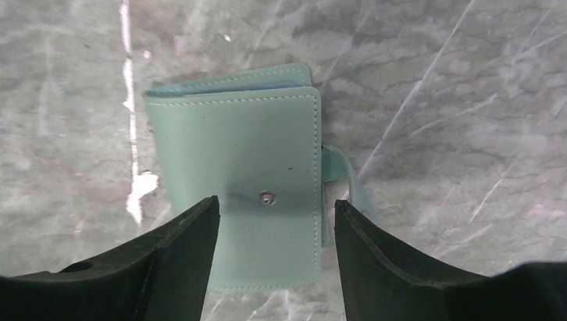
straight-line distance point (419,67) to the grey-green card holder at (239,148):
9.3 centimeters
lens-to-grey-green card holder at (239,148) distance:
15.6 centimeters
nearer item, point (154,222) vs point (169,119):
point (169,119)
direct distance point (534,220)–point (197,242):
20.1 centimeters
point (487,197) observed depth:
19.2 centimeters
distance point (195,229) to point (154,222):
8.5 centimeters
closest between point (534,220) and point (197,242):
point (197,242)
